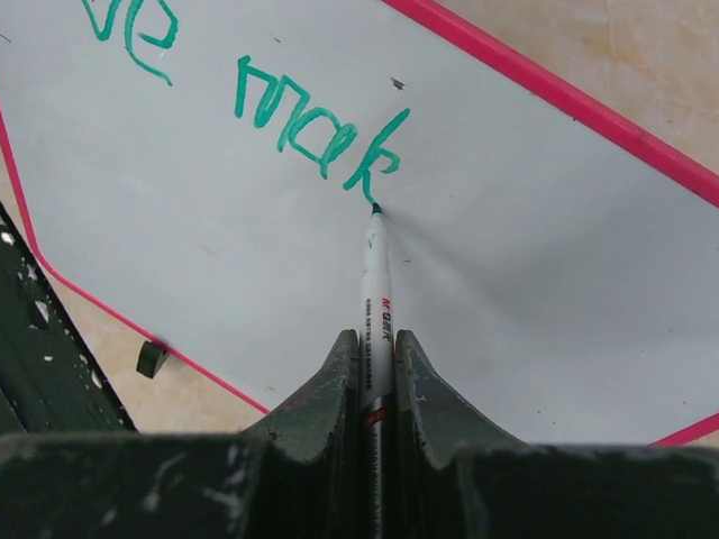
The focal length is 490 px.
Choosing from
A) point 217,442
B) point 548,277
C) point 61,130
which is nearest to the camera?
point 217,442

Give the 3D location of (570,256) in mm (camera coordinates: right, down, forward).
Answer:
(70, -4, 156)

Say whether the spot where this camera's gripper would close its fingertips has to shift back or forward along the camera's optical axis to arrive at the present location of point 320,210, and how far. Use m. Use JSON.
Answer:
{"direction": "forward", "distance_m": 0.047}

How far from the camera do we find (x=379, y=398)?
9.9 centimetres

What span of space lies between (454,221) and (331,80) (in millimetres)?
62

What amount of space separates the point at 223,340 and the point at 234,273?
6.8cm

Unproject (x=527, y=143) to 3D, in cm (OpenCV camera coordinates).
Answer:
(4.9, -3.7, 13.9)

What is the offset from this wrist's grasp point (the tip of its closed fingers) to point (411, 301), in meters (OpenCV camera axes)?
(0.015, -0.008, 0.056)

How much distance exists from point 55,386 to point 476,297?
341mm

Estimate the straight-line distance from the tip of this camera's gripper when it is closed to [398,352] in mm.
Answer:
33

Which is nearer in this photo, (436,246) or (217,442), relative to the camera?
(217,442)

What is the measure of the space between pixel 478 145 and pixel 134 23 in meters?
0.132

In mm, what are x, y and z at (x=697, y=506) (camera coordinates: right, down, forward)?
(22, 15, 29)

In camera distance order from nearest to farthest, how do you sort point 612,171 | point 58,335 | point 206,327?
point 612,171
point 206,327
point 58,335

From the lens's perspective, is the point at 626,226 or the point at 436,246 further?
the point at 436,246

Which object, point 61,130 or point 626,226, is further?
point 61,130

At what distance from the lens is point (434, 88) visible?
142 mm

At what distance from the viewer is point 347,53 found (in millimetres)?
149

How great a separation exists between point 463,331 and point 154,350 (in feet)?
0.744

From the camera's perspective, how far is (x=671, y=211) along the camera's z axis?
0.131 metres

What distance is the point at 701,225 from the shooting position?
0.424 ft

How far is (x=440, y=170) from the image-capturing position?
159 mm

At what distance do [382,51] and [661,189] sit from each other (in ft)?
0.292

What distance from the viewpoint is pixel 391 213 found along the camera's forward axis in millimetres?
180

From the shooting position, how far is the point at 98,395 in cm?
37.4

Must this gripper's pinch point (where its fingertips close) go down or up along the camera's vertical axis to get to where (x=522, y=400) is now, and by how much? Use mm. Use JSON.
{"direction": "down", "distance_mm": 37}

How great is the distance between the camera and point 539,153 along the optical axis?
13.9 cm
